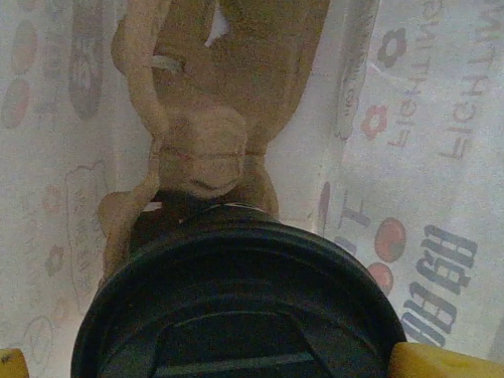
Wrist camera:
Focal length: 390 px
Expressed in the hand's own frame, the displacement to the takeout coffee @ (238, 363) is 0.2 inches right, 0.3 inches up and 0.3 inches back.
